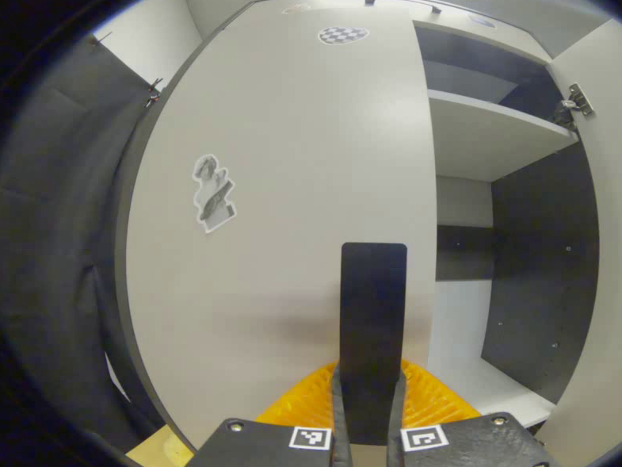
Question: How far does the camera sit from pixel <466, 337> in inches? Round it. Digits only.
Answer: 16

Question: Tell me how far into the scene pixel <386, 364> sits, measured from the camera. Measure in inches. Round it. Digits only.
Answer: 4

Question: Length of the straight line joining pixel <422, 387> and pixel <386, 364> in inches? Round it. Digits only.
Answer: 1

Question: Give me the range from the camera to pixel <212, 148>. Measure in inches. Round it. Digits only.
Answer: 7

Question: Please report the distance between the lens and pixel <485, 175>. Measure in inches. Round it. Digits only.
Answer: 16

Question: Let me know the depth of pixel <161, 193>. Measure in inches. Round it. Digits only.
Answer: 7

